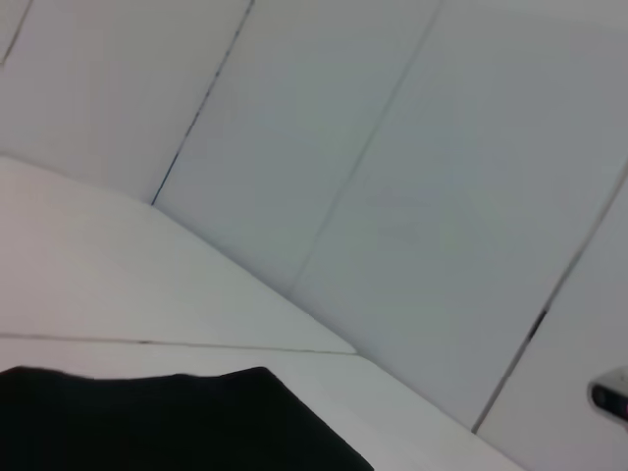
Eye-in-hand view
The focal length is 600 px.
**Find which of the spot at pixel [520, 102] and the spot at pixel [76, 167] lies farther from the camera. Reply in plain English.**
That's the spot at pixel [76, 167].

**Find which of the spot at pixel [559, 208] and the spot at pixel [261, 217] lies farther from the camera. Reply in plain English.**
That's the spot at pixel [261, 217].

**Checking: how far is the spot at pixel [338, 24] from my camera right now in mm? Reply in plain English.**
Estimated at 1036 millimetres.

